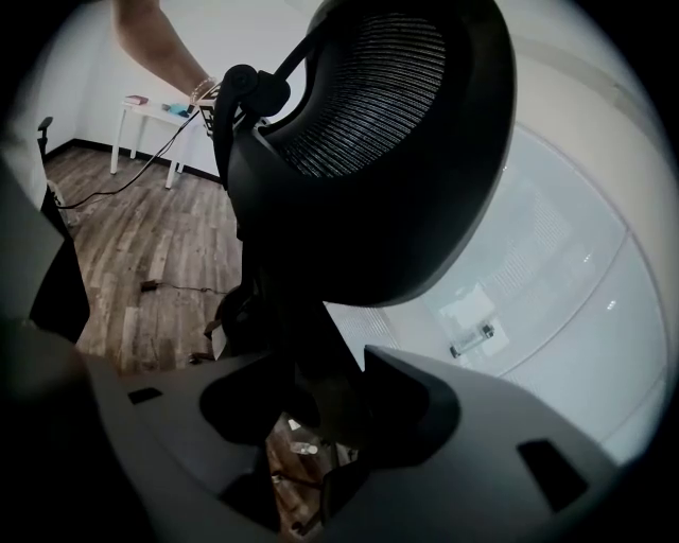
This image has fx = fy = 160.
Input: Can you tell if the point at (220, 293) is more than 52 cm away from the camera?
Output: yes
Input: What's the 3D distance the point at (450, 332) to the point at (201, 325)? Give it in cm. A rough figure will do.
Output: It comes to 152 cm.
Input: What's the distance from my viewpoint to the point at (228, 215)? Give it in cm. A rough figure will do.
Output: 165 cm, roughly.
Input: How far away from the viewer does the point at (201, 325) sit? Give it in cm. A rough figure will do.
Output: 81 cm.
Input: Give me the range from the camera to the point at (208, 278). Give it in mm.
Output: Roughly 1050 mm.
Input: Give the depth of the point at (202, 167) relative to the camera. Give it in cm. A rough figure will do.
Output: The camera is 173 cm from the point at (202, 167).
